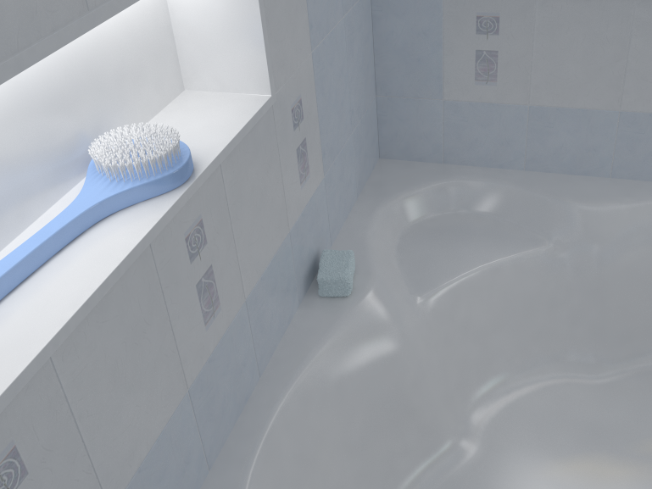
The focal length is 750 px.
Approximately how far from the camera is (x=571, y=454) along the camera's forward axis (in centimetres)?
193

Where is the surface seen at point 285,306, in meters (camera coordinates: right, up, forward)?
(-0.09, -0.14, 1.76)

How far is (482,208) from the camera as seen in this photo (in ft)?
7.44

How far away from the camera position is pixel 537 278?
2.11 meters

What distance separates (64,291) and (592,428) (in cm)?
149

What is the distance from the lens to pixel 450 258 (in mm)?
2100

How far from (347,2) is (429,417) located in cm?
109

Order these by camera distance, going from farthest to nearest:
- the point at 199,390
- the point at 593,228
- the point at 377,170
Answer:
the point at 377,170, the point at 593,228, the point at 199,390

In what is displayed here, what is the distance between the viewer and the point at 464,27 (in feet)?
6.87

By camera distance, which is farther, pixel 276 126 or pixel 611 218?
pixel 611 218

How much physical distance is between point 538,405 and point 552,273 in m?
0.37

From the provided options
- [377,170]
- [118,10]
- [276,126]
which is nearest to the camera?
[118,10]

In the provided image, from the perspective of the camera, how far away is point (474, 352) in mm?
2090

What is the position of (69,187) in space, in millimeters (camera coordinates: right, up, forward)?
(-426, 95, 1269)

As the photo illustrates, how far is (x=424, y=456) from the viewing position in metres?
1.93

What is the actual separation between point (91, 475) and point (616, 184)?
5.55 feet

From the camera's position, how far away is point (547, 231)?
2.14 m

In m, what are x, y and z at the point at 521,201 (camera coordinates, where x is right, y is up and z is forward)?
(0.58, 0.13, 2.21)

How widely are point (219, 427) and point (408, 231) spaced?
954 millimetres

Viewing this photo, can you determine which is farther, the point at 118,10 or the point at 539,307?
the point at 539,307

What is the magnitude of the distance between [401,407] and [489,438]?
296 mm

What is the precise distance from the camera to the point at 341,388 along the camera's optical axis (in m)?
1.74

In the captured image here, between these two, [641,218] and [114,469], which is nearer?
[114,469]
